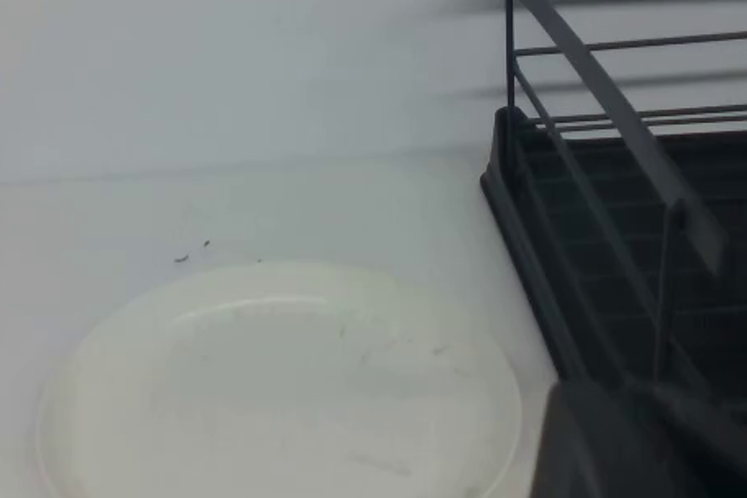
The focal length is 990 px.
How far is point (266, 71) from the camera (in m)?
0.569
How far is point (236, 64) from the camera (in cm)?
56.6
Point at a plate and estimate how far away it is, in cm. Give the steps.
Position in the image: (285, 423)
Opposite edges: (38, 431), (519, 417)
Apparent span = sqrt((519 - 38)^2 + (431 - 417)^2) = 481 px
Physical span ≈ 19.2 cm
Distance = focal length * physical span / apparent span = 990 * 19.2 / 481 = 39.5 cm
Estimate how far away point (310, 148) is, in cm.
59.7
